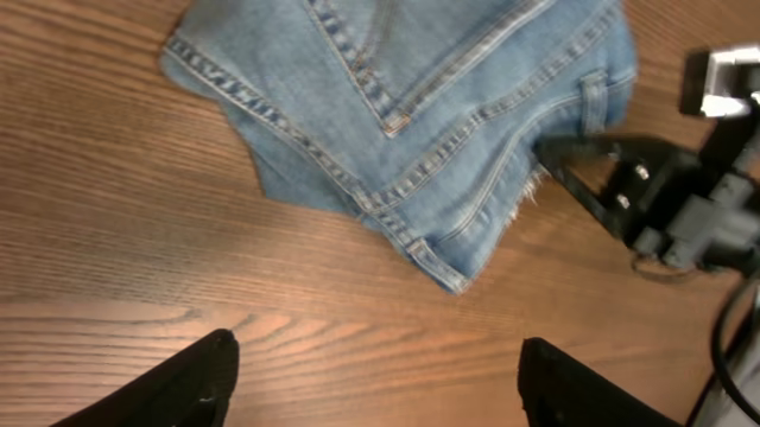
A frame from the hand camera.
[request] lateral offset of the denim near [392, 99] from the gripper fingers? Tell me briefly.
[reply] About 0.8 cm to the right.
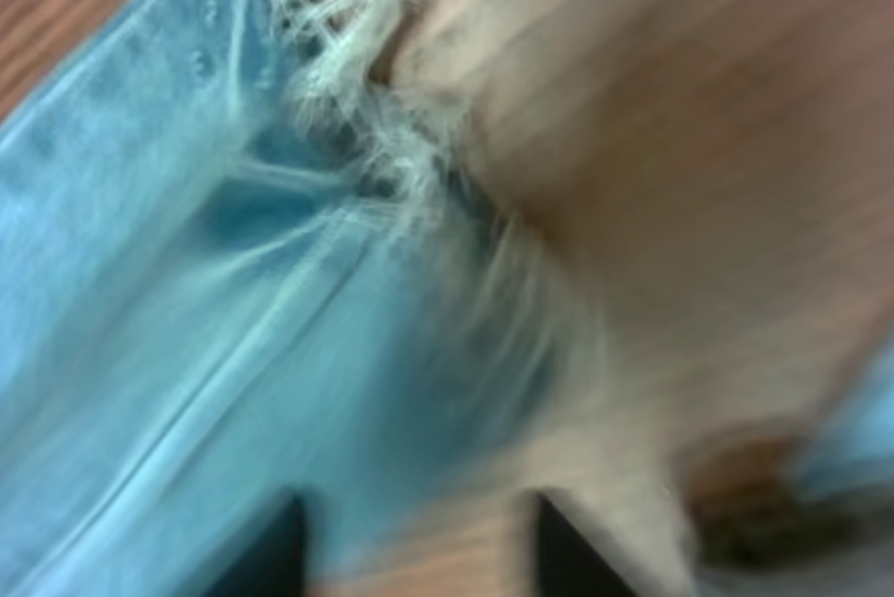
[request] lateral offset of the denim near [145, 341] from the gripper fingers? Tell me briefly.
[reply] About 7.6 cm to the left.
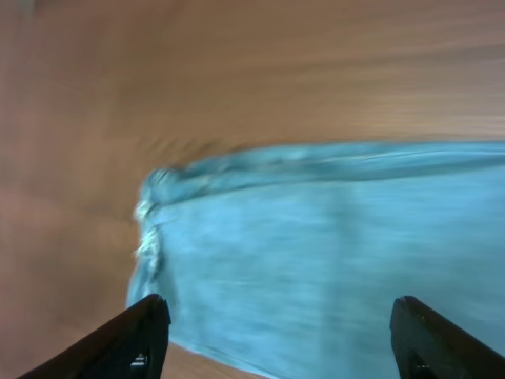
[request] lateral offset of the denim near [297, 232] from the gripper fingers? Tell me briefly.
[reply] About 1.7 cm to the right.
